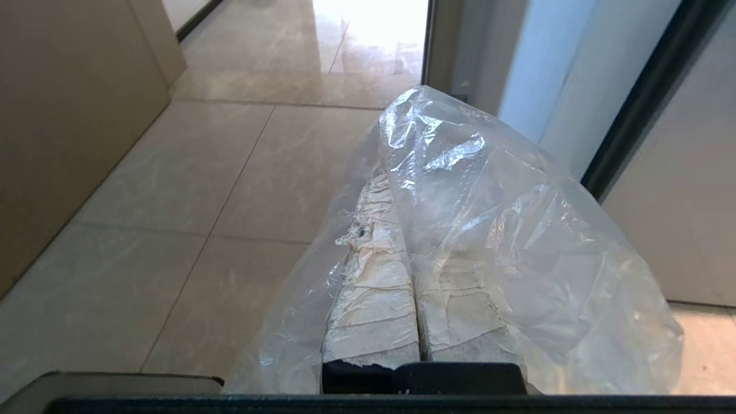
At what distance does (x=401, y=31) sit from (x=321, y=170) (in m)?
1.033

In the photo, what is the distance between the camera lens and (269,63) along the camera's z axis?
1.583 meters

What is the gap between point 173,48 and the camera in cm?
145.2

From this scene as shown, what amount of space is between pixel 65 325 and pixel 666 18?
118.6 cm

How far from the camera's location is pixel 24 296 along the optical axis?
0.848 metres

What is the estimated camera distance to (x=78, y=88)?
0.995 m

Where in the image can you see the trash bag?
(517, 230)

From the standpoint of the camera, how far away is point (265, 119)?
4.284ft

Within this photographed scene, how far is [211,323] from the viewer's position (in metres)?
0.799

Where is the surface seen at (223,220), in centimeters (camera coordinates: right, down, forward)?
(-38.9, 3.2, 99.3)

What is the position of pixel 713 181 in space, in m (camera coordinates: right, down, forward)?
(0.530, -0.041, 0.564)

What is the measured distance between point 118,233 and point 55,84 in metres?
0.404

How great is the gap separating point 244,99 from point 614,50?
1224mm

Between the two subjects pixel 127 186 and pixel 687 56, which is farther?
pixel 127 186

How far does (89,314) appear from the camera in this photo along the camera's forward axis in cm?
81.7

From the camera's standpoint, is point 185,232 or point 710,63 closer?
point 710,63

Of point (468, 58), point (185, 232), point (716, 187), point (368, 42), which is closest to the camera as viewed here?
point (716, 187)

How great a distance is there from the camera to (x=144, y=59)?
1238 mm
